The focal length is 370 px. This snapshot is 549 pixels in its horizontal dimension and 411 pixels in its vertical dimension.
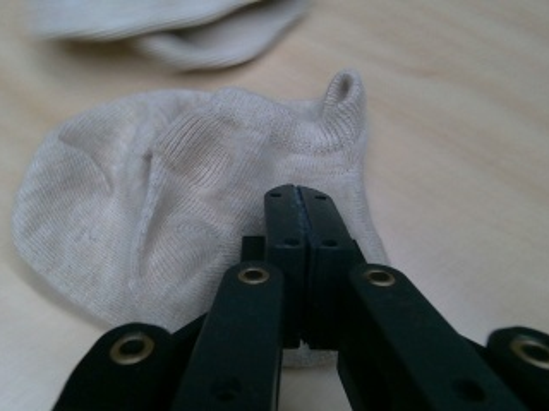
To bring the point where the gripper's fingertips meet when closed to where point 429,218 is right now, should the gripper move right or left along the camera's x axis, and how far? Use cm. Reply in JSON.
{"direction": "right", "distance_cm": 4.6}

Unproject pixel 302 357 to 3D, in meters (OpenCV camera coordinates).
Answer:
(0.007, 0.035, 0.086)

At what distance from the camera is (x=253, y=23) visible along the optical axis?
14.9 centimetres

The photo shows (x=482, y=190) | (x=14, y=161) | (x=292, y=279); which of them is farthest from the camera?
(x=482, y=190)

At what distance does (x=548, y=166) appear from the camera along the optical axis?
141mm

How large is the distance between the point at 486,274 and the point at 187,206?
9.5cm

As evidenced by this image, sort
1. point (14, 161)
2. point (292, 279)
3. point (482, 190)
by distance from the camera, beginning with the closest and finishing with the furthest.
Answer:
point (292, 279)
point (14, 161)
point (482, 190)

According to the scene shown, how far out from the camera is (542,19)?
0.18 m

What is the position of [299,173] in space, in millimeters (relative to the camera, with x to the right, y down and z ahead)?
(7, -9, 104)

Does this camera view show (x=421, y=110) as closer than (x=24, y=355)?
No

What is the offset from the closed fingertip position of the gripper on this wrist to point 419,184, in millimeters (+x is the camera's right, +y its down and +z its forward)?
(44, -16, 17)

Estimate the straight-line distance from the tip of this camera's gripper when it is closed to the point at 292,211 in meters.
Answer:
0.03

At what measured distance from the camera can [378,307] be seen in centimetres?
6.3

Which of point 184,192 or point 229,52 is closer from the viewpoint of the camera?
point 184,192

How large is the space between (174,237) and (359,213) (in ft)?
0.17

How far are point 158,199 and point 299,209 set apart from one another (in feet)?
0.11

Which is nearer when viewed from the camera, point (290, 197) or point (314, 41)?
point (290, 197)

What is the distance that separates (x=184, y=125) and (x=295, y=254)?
45 mm

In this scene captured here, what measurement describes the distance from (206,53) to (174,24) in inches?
0.61

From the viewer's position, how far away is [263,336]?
5.6 centimetres

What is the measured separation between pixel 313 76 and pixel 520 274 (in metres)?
0.10

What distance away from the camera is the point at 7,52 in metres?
0.13

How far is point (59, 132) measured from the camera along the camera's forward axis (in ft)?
0.31

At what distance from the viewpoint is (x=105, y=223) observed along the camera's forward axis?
3.47 inches

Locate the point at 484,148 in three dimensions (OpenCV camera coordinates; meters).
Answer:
(0.078, -0.021, 0.141)

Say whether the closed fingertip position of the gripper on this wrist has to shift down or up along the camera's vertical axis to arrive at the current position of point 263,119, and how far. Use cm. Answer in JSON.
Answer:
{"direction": "up", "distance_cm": 3.3}

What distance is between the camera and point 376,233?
0.357 feet
